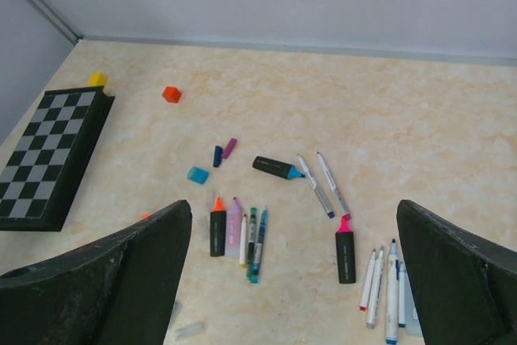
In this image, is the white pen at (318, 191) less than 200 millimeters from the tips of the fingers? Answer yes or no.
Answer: no
